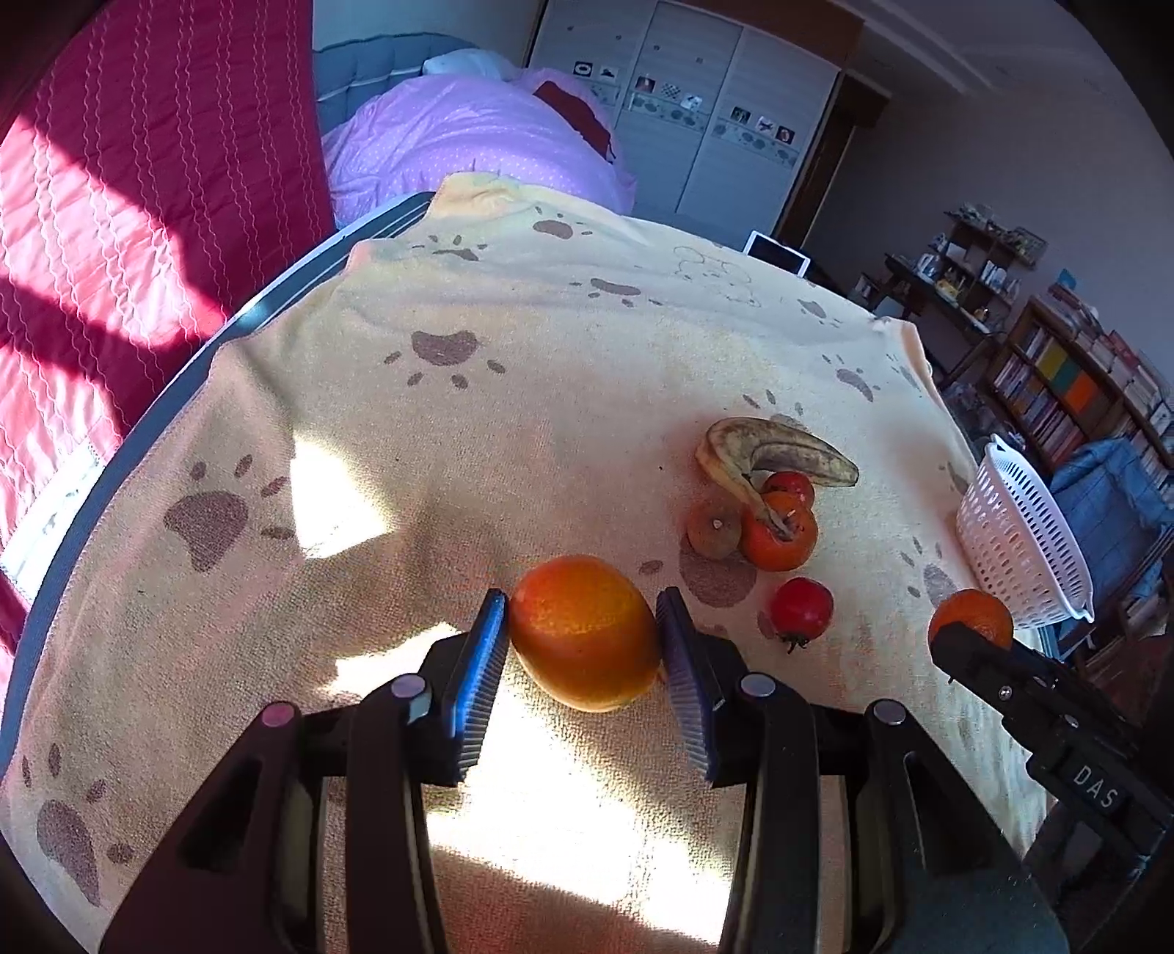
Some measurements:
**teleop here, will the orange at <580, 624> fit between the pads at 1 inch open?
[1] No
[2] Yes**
1

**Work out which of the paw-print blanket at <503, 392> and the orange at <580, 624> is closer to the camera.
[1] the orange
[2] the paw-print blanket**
1

